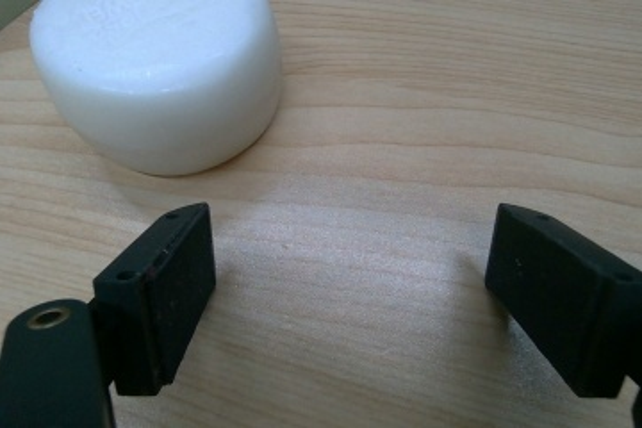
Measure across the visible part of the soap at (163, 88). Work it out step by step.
Real size ≈ 6.1 cm
Edges: (47, 88), (280, 88)
Size in the image = 280 - 47 = 233 px
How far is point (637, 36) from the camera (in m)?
0.152
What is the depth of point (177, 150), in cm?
10.4
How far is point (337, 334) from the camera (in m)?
0.099
